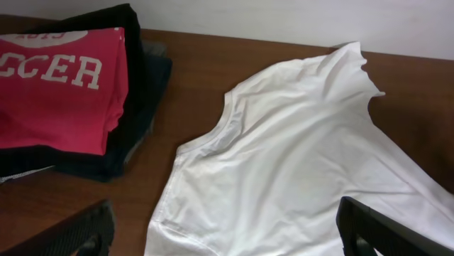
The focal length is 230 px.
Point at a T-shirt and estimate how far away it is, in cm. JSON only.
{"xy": [64, 68], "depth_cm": 36.3}
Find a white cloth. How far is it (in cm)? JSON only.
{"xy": [295, 151], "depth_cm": 44.9}
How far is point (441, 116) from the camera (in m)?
0.501
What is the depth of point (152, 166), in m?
0.421
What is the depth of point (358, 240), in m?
0.083
